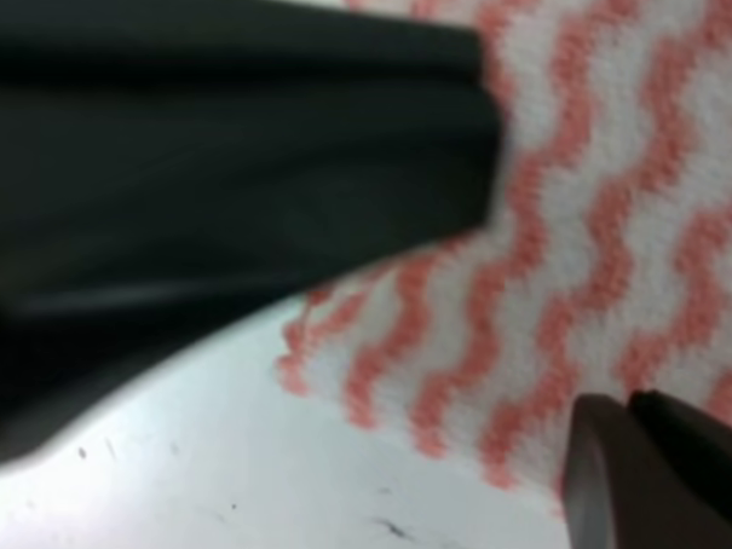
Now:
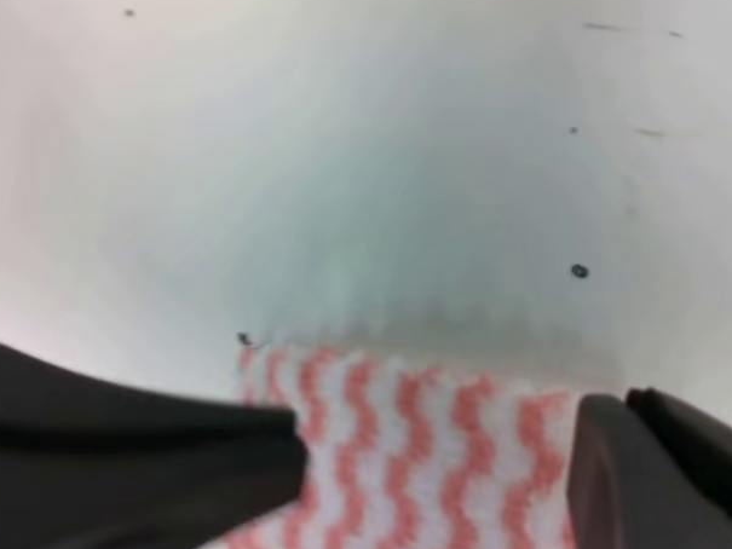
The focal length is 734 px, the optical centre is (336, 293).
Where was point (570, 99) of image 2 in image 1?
out of view
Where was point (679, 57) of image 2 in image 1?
out of view
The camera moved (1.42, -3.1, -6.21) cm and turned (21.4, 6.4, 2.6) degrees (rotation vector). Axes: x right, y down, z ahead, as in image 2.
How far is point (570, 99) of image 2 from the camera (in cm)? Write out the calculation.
Match in image 1: out of view, so can't triangulate
Depth ≈ 17.2 cm
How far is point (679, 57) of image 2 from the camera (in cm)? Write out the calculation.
Match in image 1: out of view, so can't triangulate
Depth ≈ 16.2 cm
